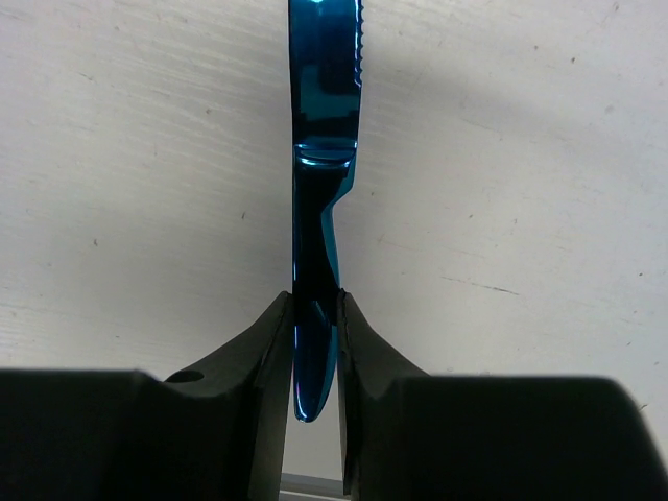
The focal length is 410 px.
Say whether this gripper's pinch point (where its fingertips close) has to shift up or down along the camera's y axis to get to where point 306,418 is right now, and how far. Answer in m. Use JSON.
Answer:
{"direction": "down", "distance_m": 0.049}

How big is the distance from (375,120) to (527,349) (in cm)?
13.6

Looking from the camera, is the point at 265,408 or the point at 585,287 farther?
the point at 585,287

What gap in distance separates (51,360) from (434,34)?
21.6 centimetres

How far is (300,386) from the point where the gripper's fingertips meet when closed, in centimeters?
3.5

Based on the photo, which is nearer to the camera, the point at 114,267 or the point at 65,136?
the point at 65,136

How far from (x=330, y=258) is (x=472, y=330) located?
3.65 inches

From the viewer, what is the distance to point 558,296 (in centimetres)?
18.4

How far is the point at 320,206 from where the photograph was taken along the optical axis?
0.130 meters

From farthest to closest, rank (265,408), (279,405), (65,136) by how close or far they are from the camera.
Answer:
(65,136) → (279,405) → (265,408)

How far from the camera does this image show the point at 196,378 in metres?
0.072

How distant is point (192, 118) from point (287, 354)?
87 mm

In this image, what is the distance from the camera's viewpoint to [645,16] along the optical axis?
0.129 metres

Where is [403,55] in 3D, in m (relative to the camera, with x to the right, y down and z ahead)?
(0.022, -0.065, 0.132)

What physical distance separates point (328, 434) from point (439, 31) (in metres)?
0.202

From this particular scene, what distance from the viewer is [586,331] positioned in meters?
0.196

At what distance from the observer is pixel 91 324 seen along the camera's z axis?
183 mm

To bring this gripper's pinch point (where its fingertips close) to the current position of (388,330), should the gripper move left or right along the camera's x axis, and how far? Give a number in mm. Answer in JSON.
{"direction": "right", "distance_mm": 32}

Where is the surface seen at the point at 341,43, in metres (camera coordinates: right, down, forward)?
(0.002, -0.058, 0.111)

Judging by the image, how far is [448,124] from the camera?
0.144 metres

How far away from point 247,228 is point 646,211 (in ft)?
0.528

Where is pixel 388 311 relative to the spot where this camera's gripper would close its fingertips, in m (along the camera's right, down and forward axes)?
(0.031, 0.008, 0.036)

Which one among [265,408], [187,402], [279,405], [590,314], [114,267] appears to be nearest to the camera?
[187,402]

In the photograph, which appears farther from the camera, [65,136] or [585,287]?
[585,287]

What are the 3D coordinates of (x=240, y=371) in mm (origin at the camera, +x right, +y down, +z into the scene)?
(-18, 22, 78)

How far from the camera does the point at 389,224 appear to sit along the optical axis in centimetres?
16.3

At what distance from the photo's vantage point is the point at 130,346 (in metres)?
0.190
